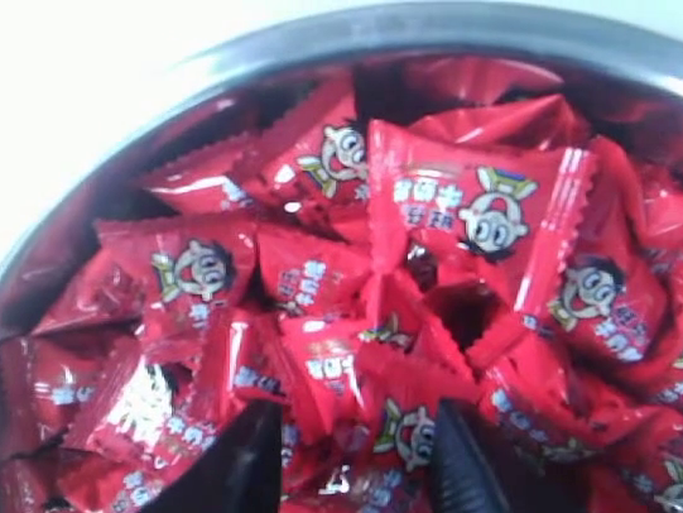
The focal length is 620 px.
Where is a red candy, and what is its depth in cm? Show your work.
Location: (474, 205)
Opposite edges: (371, 206), (574, 234)
Apparent size = √((574 − 371)² + (234 − 206)²) = 205 px
Real size ≈ 3.8 cm
Depth = focal length × real size ÷ apparent size = 620 × 3.8 ÷ 205 = 11.5 cm
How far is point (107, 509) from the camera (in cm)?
15.5
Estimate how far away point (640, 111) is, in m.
0.117
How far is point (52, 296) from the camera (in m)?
0.146
